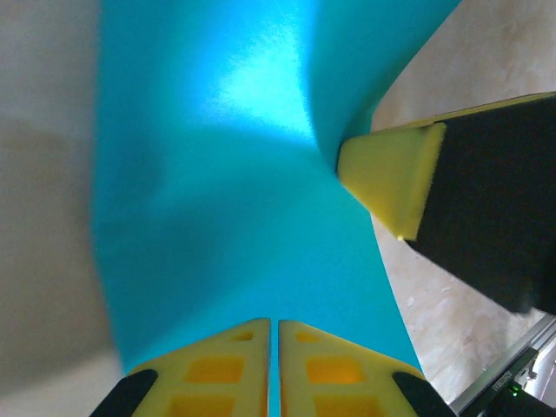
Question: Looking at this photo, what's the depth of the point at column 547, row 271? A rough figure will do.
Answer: ~8cm.

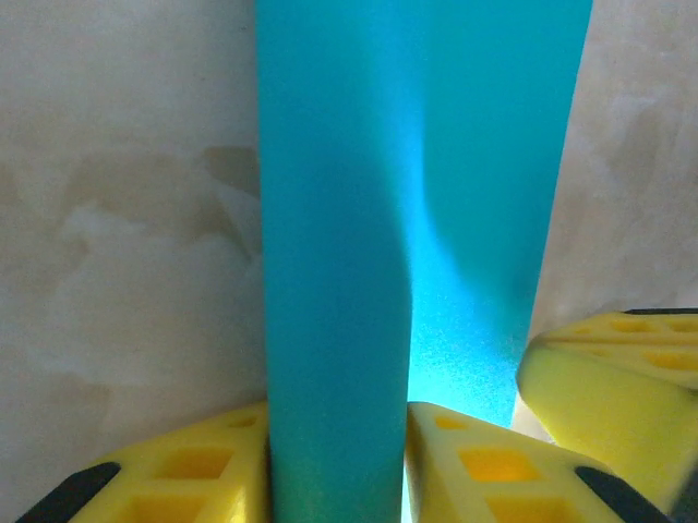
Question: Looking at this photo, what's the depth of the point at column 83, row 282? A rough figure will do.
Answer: ~7cm.

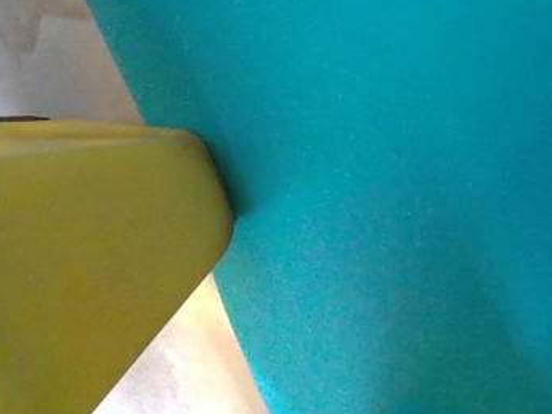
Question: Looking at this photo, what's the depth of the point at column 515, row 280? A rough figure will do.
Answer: ~6cm.

